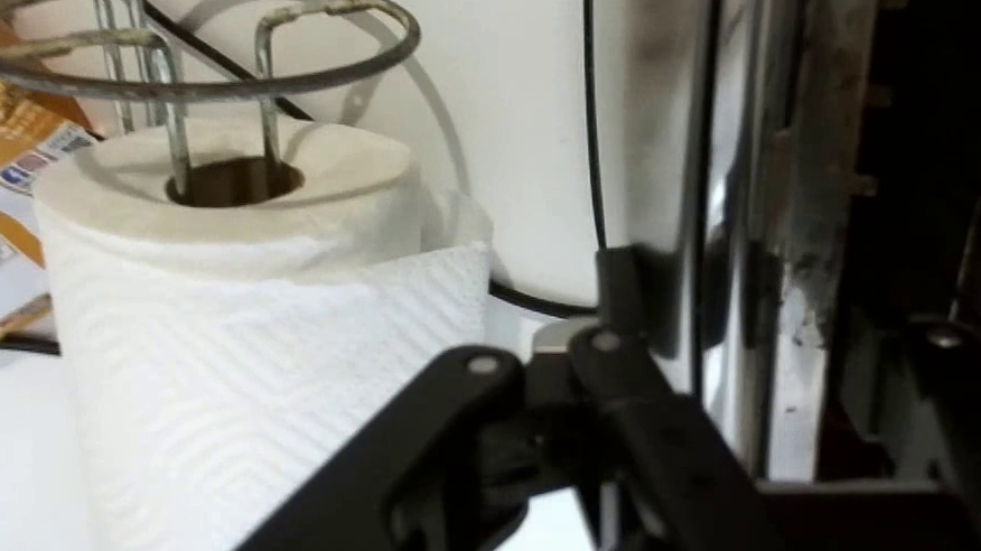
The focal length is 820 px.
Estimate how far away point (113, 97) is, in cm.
19.7
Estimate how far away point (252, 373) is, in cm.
25.2
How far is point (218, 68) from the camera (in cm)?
31.4
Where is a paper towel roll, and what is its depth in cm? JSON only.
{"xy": [253, 317], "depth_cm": 24.6}
